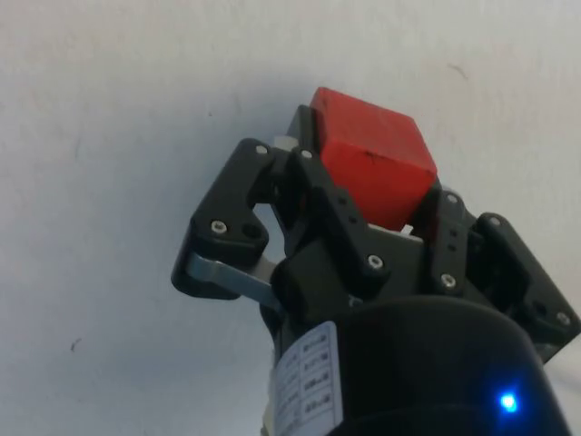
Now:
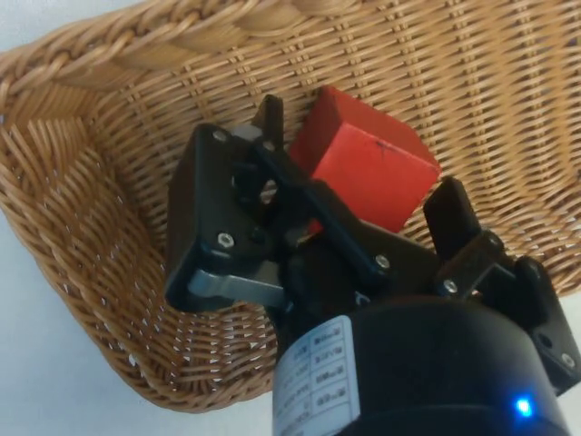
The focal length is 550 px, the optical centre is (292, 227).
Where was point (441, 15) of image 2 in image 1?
out of view
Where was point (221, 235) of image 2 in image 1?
moved
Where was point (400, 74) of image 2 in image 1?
out of view
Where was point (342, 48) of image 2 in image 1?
out of view
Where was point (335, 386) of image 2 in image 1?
moved
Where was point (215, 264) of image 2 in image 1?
moved
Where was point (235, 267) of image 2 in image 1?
moved
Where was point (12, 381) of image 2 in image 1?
out of view
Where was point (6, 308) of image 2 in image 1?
out of view
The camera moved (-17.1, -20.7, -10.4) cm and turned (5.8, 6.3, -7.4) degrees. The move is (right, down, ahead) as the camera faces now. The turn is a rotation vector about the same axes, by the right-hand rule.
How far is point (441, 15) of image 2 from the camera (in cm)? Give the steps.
Match in image 1: out of view, so can't triangulate
Depth ≈ 25.2 cm
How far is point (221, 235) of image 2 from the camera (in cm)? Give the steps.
Match in image 1: it moved, so can't triangulate
Depth ≈ 14.6 cm
